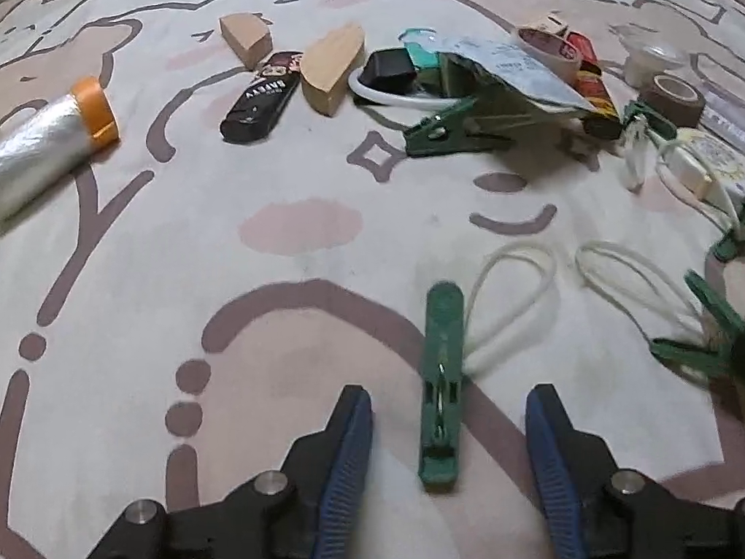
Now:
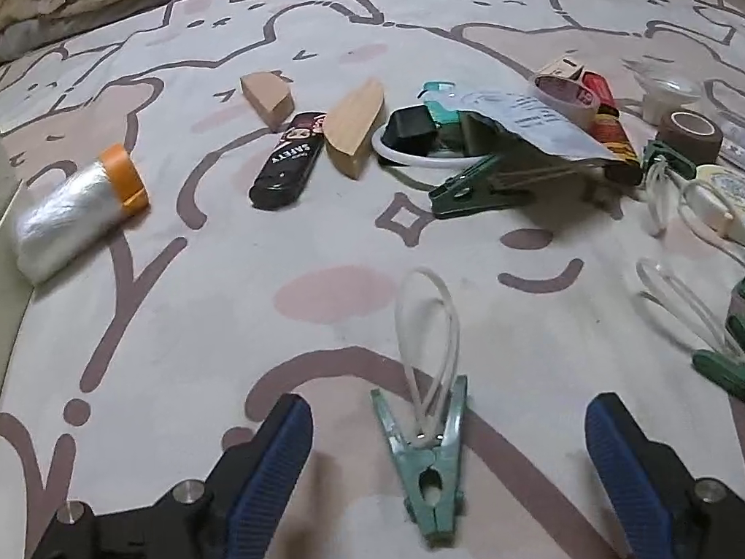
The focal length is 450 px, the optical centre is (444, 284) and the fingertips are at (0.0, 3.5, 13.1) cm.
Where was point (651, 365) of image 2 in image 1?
[621, 317]
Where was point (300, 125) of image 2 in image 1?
[277, 63]
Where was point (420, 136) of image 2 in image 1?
[398, 77]
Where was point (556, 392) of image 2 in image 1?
[522, 332]
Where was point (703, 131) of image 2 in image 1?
[685, 96]
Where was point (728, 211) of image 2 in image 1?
[707, 173]
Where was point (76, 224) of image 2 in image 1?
[43, 157]
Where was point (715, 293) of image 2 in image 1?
[689, 254]
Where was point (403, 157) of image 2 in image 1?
[379, 96]
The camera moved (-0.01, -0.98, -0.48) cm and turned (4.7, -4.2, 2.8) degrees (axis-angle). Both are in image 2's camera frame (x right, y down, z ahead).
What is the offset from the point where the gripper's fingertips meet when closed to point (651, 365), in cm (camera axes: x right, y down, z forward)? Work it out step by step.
Same point in image 1: (621, 317)
Lens distortion: too large to triangulate
Estimated depth ≈ 15.1 cm
Right of the camera ≈ 7.6 cm
Down from the camera ≈ 3.0 cm
From the fingertips = (right, down, depth) - fingertips = (7.6, 3.0, 15.1) - (0.0, 3.5, 13.1) = (7.6, -0.5, 2.0) cm
Would closing now pinch that exact spot? no
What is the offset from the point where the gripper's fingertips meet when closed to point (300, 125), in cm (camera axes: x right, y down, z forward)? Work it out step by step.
Same point in image 1: (277, 63)
Lens distortion: too large to triangulate
Estimated depth ≈ 24.3 cm
Right of the camera ≈ -8.4 cm
Down from the camera ≈ -9.4 cm
From the fingertips = (right, down, depth) - fingertips = (-8.4, -9.4, 24.3) - (0.0, 3.5, 13.1) = (-8.4, -12.9, 11.2) cm
Would closing now pinch that exact spot? no
